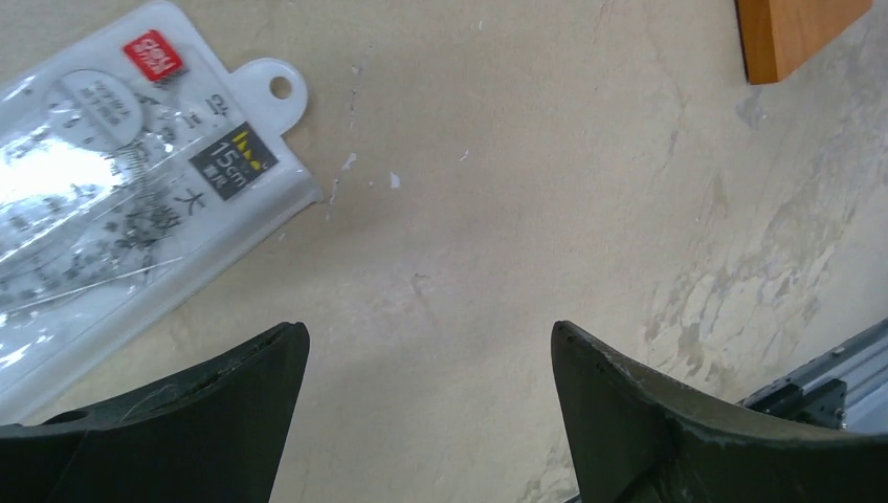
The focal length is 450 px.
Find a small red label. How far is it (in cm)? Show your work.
Pixel: (149, 51)
Edges: (139, 68), (168, 44)
Span in pixels = sqrt((168 - 139)^2 + (68 - 44)^2) = 38 px
True span: about 1.2 cm
Distance = focal length * true span / span in pixels = 450 * 1.2 / 38 = 14.2 cm
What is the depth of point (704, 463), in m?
0.062
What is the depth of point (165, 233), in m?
0.159
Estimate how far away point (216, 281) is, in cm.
17.4
